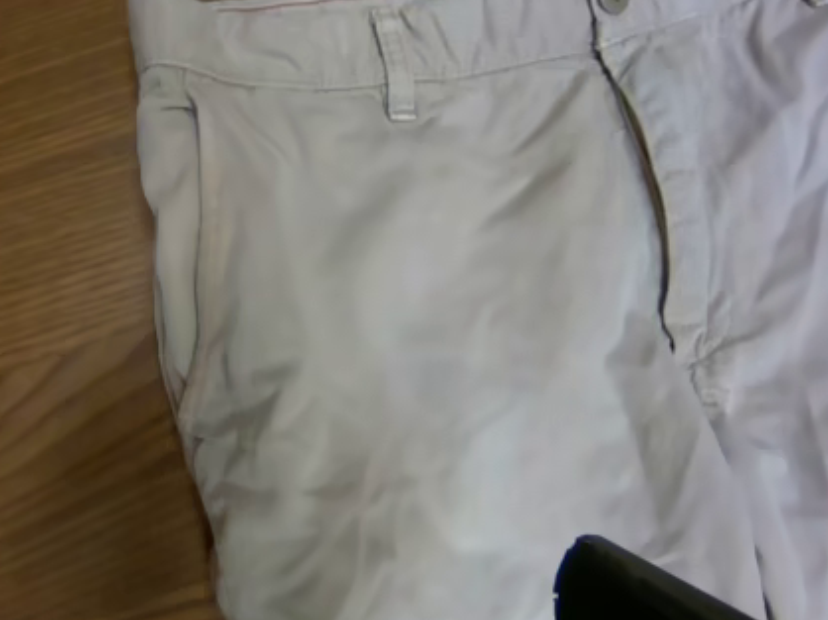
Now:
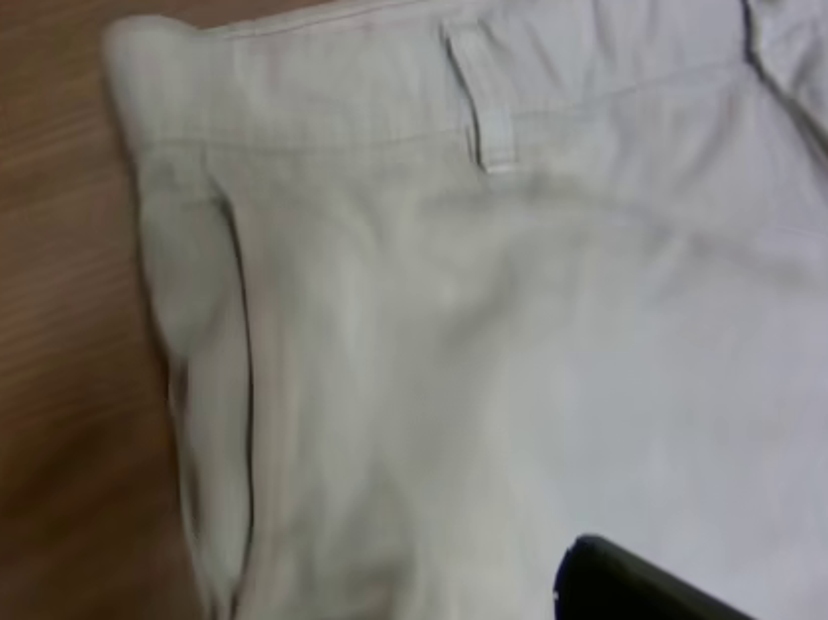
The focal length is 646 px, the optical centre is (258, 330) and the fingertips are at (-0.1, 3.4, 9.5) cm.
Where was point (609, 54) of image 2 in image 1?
[492, 42]
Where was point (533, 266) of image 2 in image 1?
[410, 188]
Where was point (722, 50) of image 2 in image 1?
[575, 47]
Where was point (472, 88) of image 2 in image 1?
[387, 57]
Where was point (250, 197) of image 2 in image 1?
[213, 110]
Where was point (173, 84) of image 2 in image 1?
[169, 27]
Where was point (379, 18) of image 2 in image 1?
[330, 6]
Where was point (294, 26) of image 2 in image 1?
[268, 6]
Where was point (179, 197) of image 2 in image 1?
[162, 101]
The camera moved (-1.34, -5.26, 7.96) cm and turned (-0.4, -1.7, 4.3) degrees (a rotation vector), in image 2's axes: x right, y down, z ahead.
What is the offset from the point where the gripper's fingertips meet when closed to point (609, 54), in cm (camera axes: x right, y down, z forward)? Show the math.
Match in image 1: (492, 42)
Lens distortion: small
Corrected for the turn = (492, 42) rotated by (0.4, 1.7, -4.3) degrees = (492, 16)
Parallax in x = 492 - 609 = -117 px
Pixels from centre = 492 - 258 = 234 px
Depth = (focal length · move right - pixels from centre · move ahead) / parallax = (646 · (-1.34) - 234 · 7.96) / (-117) = (-865.64 - 1862.64) / (-117) = -2728.28 / (-117) = 23.3 cm
Right of the camera ≈ 12.8 cm
Down from the camera ≈ -10.1 cm
From the fingertips = (right, down, depth) - fingertips = (12.8, -10.1, 23.3) - (-0.1, 3.4, 9.5) = (12.9, -13.5, 13.8) cm
If I closed now, would that point be between the fingertips? no
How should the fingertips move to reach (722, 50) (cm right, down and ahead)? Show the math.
Match in image 1: (575, 47)
Lens distortion: small
Corrected for the turn = (575, 47) rotated by (0.4, 1.7, -4.3) degrees = (577, 13)
Parallax in x = 577 - 722 = -145 px
Pixels from centre = 577 - 258 = 319 px
Depth = (focal length · move right - pixels from centre · move ahead) / parallax = (646 · (-1.34) - 319 · 7.96) / (-145) = (-865.64 - 2539.24) / (-145) = -3404.88 / (-145) = 23.5 cm
Right of the camera ≈ 17.1 cm
Down from the camera ≈ -10.4 cm
From the fingertips = (right, down, depth) - fingertips = (17.1, -10.4, 23.5) - (-0.1, 3.4, 9.5) = (17.2, -13.8, 14.0) cm
If I closed now, would that point be between the fingertips? no
